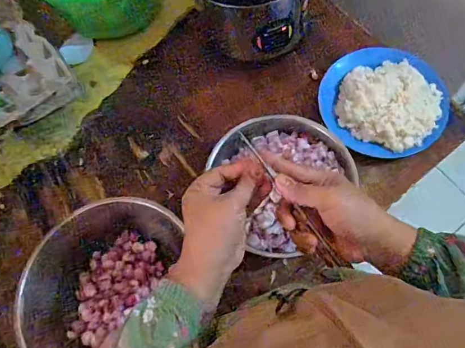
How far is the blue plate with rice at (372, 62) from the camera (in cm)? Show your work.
Endpoints: (318, 103), (450, 103)
Physical span ~ 22.1 cm
Span in the image = 450 - 318 = 132 px
Focal length ~ 400 px
Depth = focal length * physical span / span in the image = 400 * 22.1 / 132 = 67.0 cm
